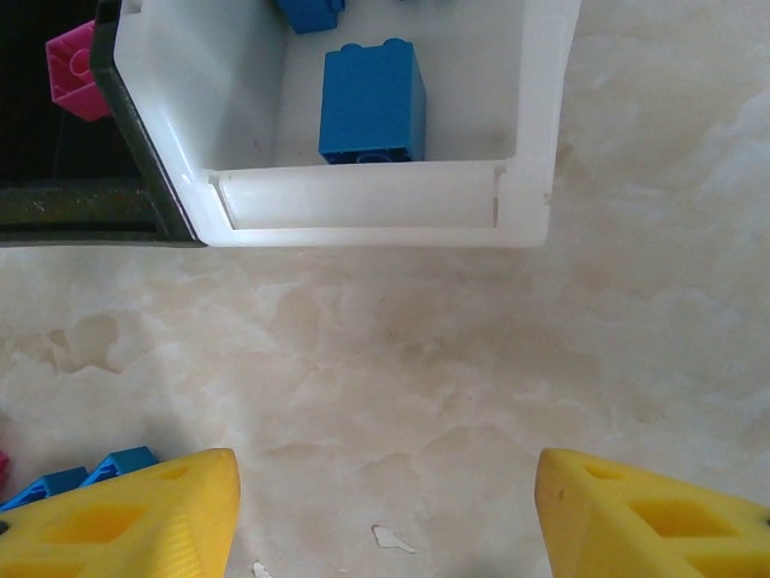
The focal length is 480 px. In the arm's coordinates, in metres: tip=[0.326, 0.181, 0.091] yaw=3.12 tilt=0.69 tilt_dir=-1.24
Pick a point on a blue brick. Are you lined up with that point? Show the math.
Blue brick: pixel (60, 482)
Spot straight below the gripper: (448, 432)
Gap right in the image ≈ -0.154 m
Gap up in the image ≈ -0.021 m
Image right, in the arm's axes = (cos(yaw), sin(yaw)) = (cos(3.12), sin(3.12)) = (-1.000, 0.022)
Image up, in the arm's axes = (-sin(yaw), cos(yaw)) = (-0.022, -1.000)
Move = gap right × image right + gap up × image up = -0.154 × (-1.000, 0.022) + (-0.021) × (-0.022, -1.000) = (0.154, 0.018) m
Goal = tip + move = (0.326, 0.181) + (0.154, 0.018) = (0.480, 0.199) m
Length of the move = √(0.154² + 0.018²) = 0.155 m
Lined up (within 0.02 m)? 0.155 ≥ 0.02, so no
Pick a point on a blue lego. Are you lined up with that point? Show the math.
Blue lego: pixel (373, 108)
Spot straight below the gripper: (448, 432)
Gap right in the image ≈ -0.017 m
Gap up in the image ≈ 0.109 m
Image right, in the arm's axes = (cos(yaw), sin(yaw)) = (cos(3.12), sin(3.12)) = (-1.000, 0.022)
Image up, in the arm's axes = (-sin(yaw), cos(yaw)) = (-0.022, -1.000)
Move = gap right × image right + gap up × image up = -0.017 × (-1.000, 0.022) + 0.109 × (-0.022, -1.000) = (0.015, -0.109) m
Goal = tip + move = (0.326, 0.181) + (0.015, -0.109) = (0.341, 0.072) m
Length of the move = √(0.015² + (-0.109)²) = 0.110 m
Lined up (within 0.02 m)? 0.110 ≥ 0.02, so no
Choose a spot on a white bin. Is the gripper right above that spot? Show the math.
White bin: pixel (223, 83)
Spot straight below the gripper: (448, 432)
Gap right in the image ≈ -0.069 m
Gap up in the image ≈ 0.122 m
Image right, in the arm's axes = (cos(yaw), sin(yaw)) = (cos(3.12), sin(3.12)) = (-1.000, 0.022)
Image up, in the arm's axes = (-sin(yaw), cos(yaw)) = (-0.022, -1.000)
Move = gap right × image right + gap up × image up = -0.069 × (-1.000, 0.022) + 0.122 × (-0.022, -1.000) = (0.066, -0.124) m
Goal = tip + move = (0.326, 0.181) + (0.066, -0.124) = (0.392, 0.057) m
Length of the move = √(0.066² + (-0.124)²) = 0.140 m
Lined up (within 0.02 m)? 0.140 ≥ 0.02, so no
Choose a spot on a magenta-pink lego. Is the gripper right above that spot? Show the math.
Magenta-pink lego: pixel (76, 93)
Spot straight below the gripper: (448, 432)
Gap right in the image ≈ -0.154 m
Gap up in the image ≈ 0.143 m
Image right, in the arm's axes = (cos(yaw), sin(yaw)) = (cos(3.12), sin(3.12)) = (-1.000, 0.022)
Image up, in the arm's axes = (-sin(yaw), cos(yaw)) = (-0.022, -1.000)
Move = gap right × image right + gap up × image up = -0.154 × (-1.000, 0.022) + 0.143 × (-0.022, -1.000) = (0.151, -0.146) m
Goal = tip + move = (0.326, 0.181) + (0.151, -0.146) = (0.477, 0.035) m
Length of the move = √(0.151² + (-0.146)²) = 0.210 m
Lined up (within 0.02 m)? 0.210 ≥ 0.02, so no
